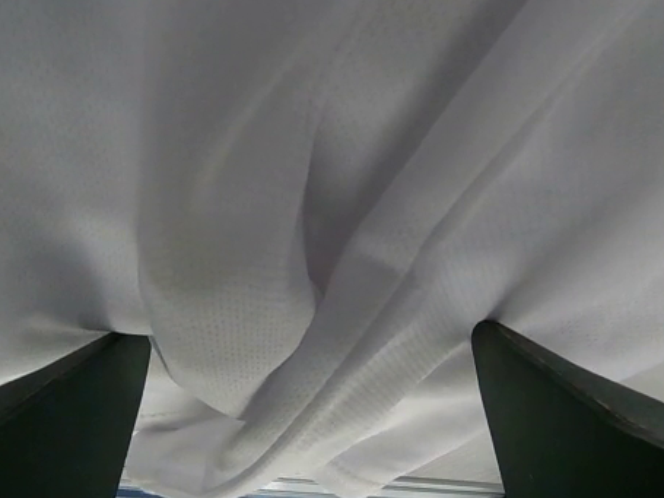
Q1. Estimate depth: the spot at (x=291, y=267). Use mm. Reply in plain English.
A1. 110 millimetres or so.

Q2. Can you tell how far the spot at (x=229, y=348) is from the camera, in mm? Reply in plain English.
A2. 123 millimetres.

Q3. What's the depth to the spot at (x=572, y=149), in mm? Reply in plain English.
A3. That's 97 millimetres.

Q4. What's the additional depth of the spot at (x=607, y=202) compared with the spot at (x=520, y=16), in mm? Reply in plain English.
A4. 32 millimetres more distance.

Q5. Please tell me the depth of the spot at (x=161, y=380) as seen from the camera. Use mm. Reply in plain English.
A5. I'd say 159 millimetres.

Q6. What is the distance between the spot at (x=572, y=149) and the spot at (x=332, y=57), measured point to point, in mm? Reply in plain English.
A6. Around 46 millimetres, point to point.

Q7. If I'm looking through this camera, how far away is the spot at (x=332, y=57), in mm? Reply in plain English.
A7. About 78 millimetres.

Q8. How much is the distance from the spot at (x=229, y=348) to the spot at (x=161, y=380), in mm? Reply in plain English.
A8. approx 47 millimetres

